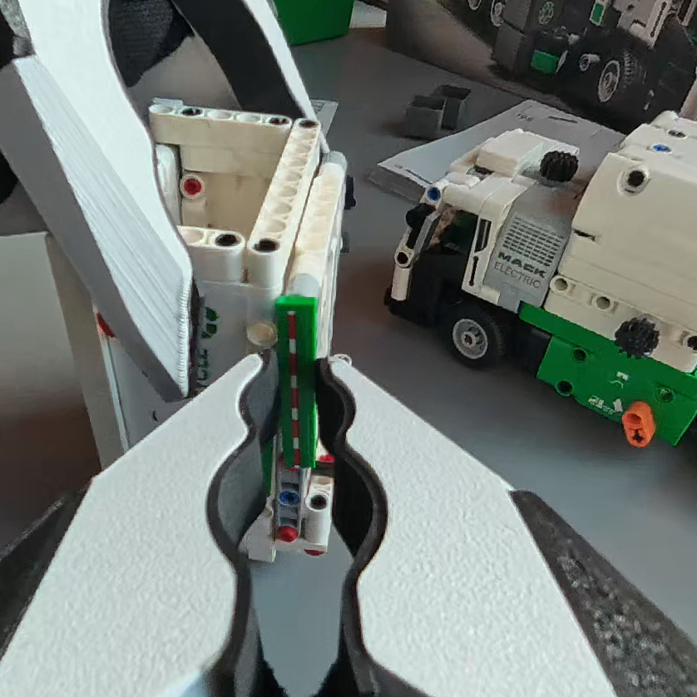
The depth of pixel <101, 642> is 6.8 centimetres.
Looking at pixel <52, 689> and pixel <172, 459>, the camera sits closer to pixel <52, 689>.
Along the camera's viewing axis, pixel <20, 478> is 22.5 centimetres out.
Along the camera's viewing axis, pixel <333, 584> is 20.6 centimetres out.
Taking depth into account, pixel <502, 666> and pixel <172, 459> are 5.5 centimetres apart.
